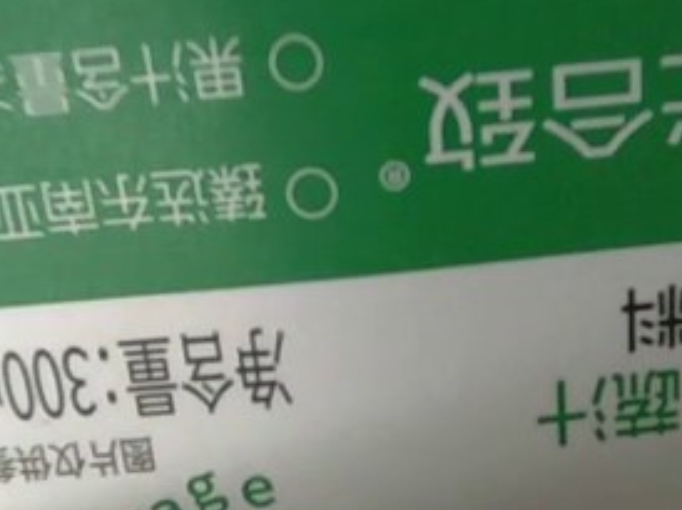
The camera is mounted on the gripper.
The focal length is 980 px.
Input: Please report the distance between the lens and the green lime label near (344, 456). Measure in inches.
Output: Close to 2.3 in.
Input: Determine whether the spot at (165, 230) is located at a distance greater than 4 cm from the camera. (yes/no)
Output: yes
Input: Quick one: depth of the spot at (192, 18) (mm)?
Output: Close to 55 mm.
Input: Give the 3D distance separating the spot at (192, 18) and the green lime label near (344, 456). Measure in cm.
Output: Just about 2.6 cm.
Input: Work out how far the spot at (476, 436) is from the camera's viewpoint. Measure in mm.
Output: It's about 58 mm away.
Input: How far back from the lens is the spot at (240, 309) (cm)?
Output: Looks like 5.7 cm.
